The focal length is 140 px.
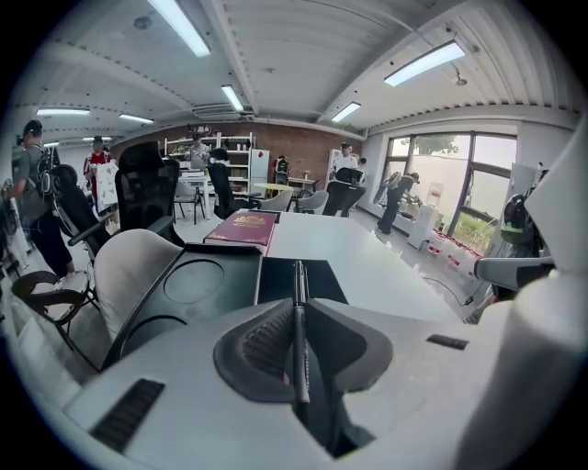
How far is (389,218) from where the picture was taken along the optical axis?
8.316 ft

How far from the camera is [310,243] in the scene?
1.395ft

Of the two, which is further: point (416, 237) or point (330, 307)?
point (416, 237)

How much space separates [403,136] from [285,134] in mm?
3440

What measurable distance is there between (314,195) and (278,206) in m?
0.451

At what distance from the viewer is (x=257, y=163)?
356.6cm

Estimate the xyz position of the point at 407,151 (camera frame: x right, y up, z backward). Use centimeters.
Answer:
(294.2, 213.2, -276.9)

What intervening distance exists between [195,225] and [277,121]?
3.605 metres

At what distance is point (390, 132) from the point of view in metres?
2.927

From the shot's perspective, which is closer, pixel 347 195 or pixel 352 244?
pixel 352 244

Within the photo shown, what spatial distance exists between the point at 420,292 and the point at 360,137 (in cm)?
512.1

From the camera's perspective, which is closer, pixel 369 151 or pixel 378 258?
pixel 378 258

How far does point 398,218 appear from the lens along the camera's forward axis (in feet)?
9.411

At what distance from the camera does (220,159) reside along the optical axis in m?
1.353

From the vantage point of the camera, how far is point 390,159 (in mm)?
3355

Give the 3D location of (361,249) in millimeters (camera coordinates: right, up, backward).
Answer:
(216, -60, -432)

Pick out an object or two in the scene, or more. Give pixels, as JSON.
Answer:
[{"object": "thin black pen", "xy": [299, 353]}]

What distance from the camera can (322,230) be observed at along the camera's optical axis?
0.526m
